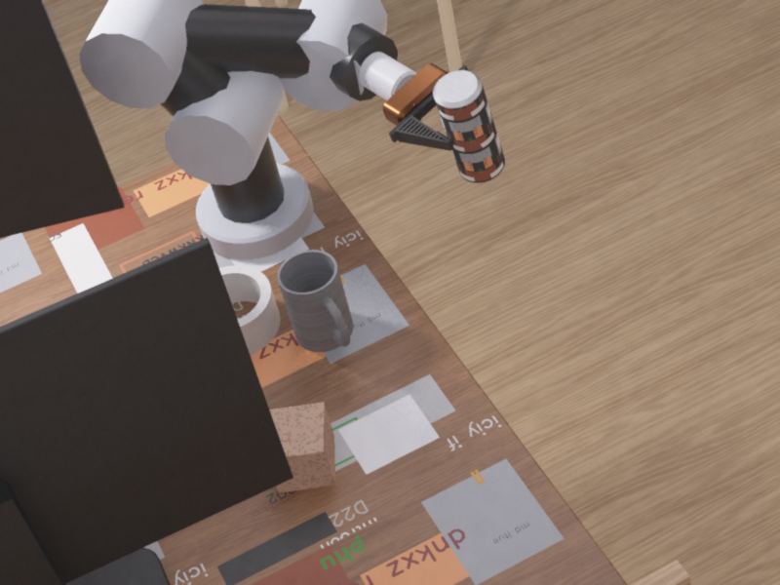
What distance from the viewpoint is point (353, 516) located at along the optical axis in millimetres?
1585

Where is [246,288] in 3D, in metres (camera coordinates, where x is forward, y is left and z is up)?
(1.799, 0.165, 0.005)

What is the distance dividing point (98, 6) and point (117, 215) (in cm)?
191.5

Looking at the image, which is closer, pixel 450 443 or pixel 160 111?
pixel 450 443

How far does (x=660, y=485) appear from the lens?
2.549 meters

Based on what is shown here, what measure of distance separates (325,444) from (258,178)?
37.7 centimetres

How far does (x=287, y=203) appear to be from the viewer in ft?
6.130

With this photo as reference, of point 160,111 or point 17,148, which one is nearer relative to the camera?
point 17,148

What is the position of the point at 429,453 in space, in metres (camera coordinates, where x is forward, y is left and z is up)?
(1.623, -0.041, -0.167)

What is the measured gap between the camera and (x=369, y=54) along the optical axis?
1787 mm

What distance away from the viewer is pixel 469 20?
346.7 cm

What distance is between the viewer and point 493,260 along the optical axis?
9.694ft

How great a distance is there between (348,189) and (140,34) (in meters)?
1.512

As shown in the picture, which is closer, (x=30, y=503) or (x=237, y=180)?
(x=30, y=503)

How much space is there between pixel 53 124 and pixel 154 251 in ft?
0.916

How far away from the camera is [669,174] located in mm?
3035

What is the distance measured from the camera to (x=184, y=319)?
51.15 inches
